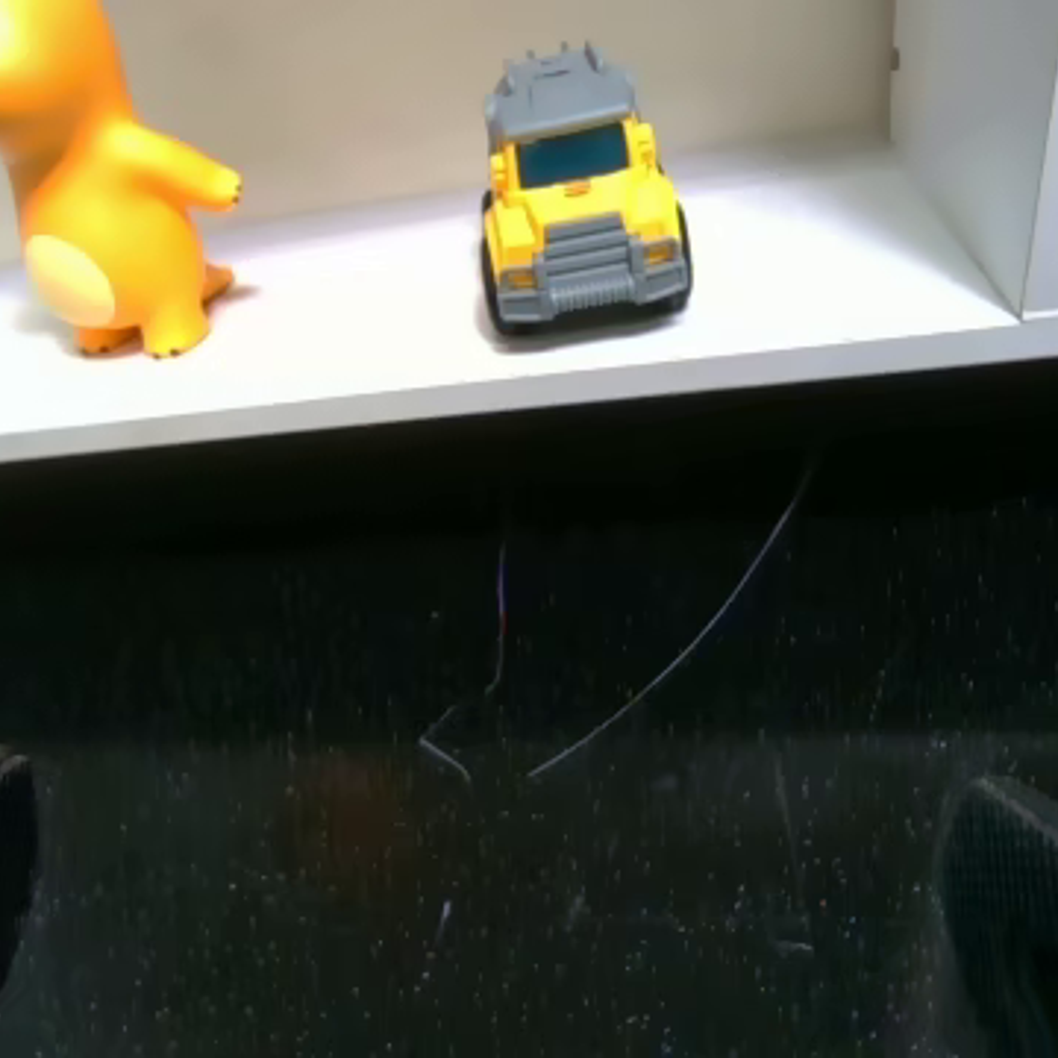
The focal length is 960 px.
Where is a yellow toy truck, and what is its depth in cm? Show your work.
Location: (583, 216)
Edge pixels: (486, 197), (664, 172)
Size in pixels = sqrt((664 - 486)^2 + (197 - 172)^2) = 180 px
True size: about 5.3 cm
Depth = focal length * true size / size in pixels = 960 * 5.3 / 180 = 28.3 cm
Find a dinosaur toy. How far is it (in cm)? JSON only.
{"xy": [13, 83], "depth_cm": 29.2}
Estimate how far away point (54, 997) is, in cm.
25.4
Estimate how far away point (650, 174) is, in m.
0.281
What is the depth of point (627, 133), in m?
0.277
